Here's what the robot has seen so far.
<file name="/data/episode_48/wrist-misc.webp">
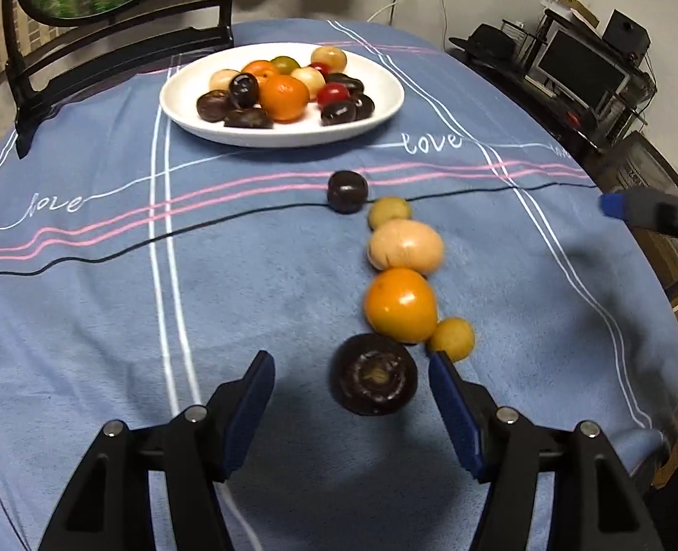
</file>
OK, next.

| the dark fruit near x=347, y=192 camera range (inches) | 8 |
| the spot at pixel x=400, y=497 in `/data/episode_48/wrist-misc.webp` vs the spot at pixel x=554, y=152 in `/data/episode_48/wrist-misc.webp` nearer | spot at pixel x=400, y=497 in `/data/episode_48/wrist-misc.webp` |
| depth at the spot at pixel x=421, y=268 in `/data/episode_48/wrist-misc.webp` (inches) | 7 |
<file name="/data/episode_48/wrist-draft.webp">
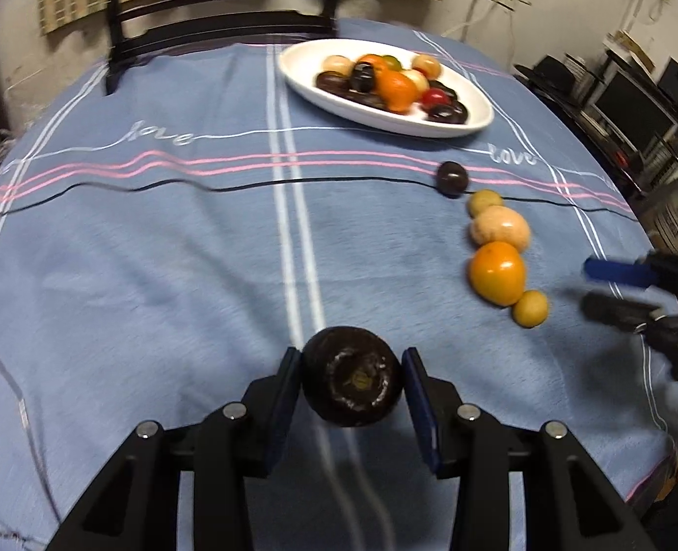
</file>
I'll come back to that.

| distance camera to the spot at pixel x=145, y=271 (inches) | 6 |
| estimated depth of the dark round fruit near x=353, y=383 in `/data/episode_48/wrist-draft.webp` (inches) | 4 |
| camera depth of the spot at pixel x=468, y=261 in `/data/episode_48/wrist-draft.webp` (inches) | 8 |
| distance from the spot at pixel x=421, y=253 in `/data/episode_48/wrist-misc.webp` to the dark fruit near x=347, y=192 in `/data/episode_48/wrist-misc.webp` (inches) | 3 |
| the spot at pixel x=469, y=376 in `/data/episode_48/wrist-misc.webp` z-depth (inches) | 6 |
